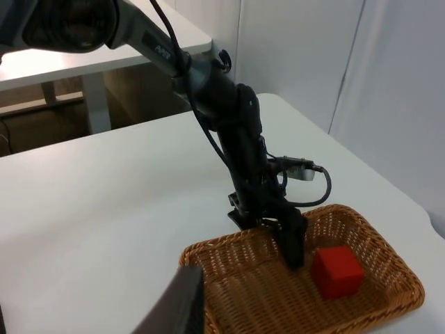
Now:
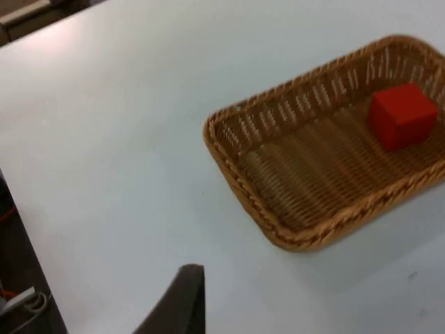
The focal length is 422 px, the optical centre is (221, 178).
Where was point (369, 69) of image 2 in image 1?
[316, 227]
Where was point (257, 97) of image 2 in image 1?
[227, 237]
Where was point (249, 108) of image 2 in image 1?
[219, 245]
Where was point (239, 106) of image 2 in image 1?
[211, 243]
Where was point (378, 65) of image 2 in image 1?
[323, 225]
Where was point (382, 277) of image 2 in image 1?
out of view
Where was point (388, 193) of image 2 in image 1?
out of view
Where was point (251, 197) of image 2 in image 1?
[211, 325]
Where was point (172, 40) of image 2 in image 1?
[160, 174]
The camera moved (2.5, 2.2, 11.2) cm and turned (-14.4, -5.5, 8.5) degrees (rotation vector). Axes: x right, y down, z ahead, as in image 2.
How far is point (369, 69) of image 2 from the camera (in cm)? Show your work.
Same point in image 1: (316, 227)
Lens distortion: small
Corrected for the turn = (316, 227) rotated by (14.4, 5.5, -8.5) degrees = (359, 102)
Parallax in y = 102 - 69 = 33 px
Pixels from centre = 102 - 178 = -76 px
Depth = (focal length * move down - pixels from centre * move ahead) / parallax = (422 * 2.2 - (-76) * 11.2) / 33 = (928.4 - (-851.2)) / 33 = 1779.6 / 33 = 53.9 cm
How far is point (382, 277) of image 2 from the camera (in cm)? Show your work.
Same point in image 1: out of view, so can't triangulate
Depth ≈ 42.6 cm
